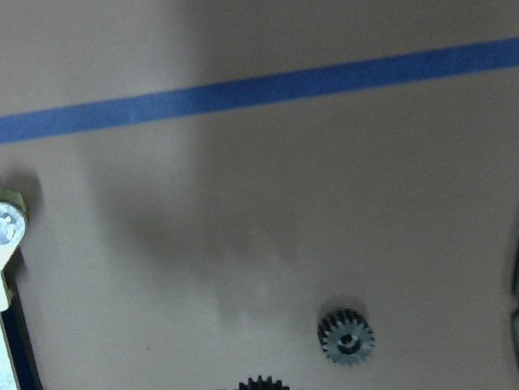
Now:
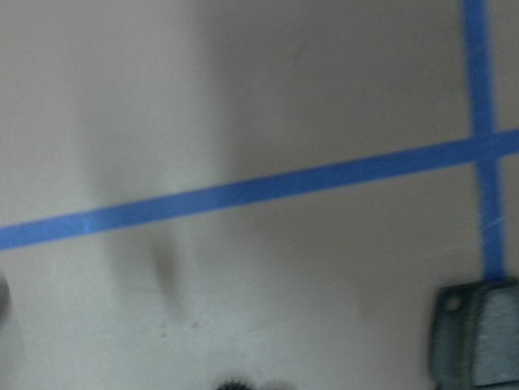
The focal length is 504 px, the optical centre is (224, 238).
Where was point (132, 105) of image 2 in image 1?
out of view
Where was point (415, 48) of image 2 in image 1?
out of view
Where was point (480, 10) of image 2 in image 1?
out of view
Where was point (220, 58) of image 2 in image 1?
out of view
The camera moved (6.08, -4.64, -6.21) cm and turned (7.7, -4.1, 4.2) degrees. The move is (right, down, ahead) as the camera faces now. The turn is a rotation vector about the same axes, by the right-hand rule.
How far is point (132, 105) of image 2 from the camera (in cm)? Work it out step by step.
Match in image 1: out of view, so can't triangulate
Depth ≈ 20.7 cm
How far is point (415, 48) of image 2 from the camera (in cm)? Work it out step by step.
Match in image 1: out of view, so can't triangulate
Depth ≈ 20.2 cm
